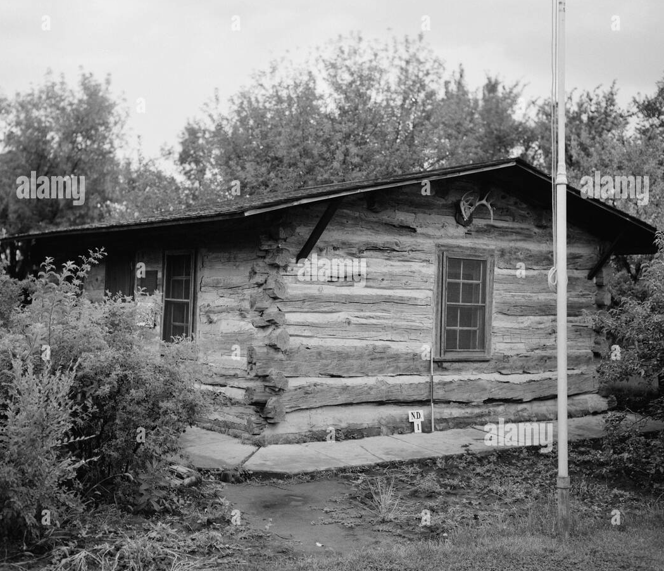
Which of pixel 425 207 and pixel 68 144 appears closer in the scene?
pixel 425 207

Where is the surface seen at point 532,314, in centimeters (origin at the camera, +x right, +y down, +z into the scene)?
(337, 49, 1204)

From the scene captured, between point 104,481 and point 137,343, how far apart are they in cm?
127

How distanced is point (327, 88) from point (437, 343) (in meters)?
24.2

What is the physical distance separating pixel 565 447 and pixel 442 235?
539cm

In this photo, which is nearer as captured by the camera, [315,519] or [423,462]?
[315,519]

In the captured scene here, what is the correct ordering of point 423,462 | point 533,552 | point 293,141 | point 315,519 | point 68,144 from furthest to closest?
point 68,144
point 293,141
point 423,462
point 315,519
point 533,552

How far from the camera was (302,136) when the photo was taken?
29681 millimetres

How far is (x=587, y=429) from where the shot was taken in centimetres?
1133

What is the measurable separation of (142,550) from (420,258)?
6743 millimetres

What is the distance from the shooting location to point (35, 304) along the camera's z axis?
6.38 meters

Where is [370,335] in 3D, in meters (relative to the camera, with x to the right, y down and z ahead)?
(0.57, 0.73, 10.49)

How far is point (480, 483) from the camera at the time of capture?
802 cm

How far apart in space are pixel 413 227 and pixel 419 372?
2218 millimetres

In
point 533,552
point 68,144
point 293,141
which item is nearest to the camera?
point 533,552

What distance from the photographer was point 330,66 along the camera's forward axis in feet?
109

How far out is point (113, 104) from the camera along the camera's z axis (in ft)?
122

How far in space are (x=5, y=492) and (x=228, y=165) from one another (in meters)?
27.2

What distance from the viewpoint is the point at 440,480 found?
8143mm

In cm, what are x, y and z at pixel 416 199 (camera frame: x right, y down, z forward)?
(128, -130, 1090)

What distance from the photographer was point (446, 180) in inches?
434

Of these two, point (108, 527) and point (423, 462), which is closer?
point (108, 527)

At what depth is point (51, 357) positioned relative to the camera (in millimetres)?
6101
